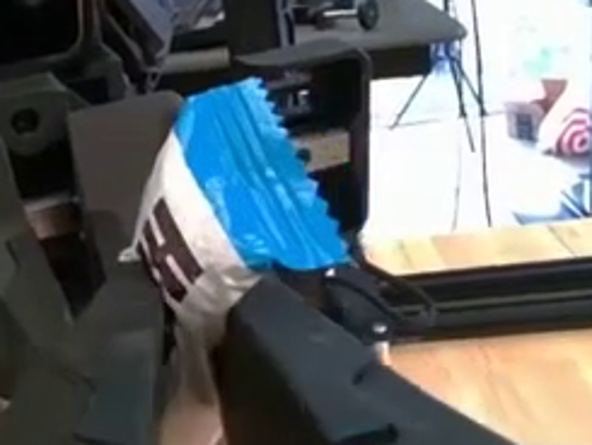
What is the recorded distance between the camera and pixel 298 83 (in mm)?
219

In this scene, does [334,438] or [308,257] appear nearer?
[334,438]

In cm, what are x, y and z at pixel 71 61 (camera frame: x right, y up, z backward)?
(-5.9, 4.2, -19.9)

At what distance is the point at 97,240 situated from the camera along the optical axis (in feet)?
0.508

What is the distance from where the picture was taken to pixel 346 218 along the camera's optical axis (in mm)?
235

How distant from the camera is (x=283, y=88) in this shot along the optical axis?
217mm

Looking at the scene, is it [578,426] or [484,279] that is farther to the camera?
[484,279]

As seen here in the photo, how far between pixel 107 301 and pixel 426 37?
0.997 metres

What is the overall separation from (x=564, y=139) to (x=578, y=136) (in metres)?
0.076

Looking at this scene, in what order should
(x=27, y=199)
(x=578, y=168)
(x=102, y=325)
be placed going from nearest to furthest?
(x=102, y=325), (x=27, y=199), (x=578, y=168)

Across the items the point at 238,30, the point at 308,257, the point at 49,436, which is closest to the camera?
the point at 49,436

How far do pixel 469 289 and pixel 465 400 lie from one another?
0.135 metres

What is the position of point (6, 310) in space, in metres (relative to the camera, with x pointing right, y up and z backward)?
(-0.055, -0.017, -0.143)

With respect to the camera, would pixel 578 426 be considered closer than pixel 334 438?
No

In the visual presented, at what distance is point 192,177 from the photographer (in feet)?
0.349

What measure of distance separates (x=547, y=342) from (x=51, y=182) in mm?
511

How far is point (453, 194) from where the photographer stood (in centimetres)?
328.1

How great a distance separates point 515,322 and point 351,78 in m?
0.463

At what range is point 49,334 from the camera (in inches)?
5.45

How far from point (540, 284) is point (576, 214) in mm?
2385

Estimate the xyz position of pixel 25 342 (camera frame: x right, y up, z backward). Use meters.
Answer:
(-0.050, -0.022, -0.140)

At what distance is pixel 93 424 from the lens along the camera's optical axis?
0.204 feet

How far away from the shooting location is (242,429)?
0.089 m
